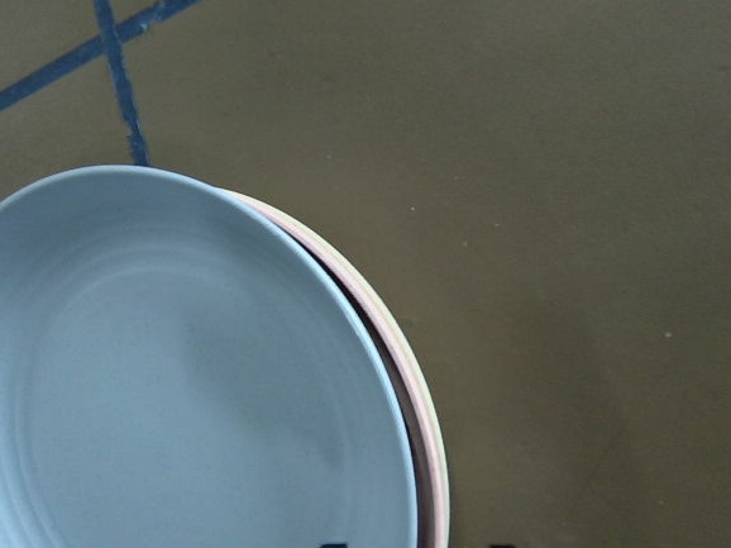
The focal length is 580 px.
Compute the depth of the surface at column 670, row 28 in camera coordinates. 19.2 centimetres
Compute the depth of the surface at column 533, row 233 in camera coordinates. 21.2 centimetres
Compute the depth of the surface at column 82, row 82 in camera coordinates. 28.4 centimetres
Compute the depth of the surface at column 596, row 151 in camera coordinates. 20.3 centimetres
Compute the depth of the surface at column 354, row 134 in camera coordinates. 23.4 centimetres
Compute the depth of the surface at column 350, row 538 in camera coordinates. 21.5 centimetres
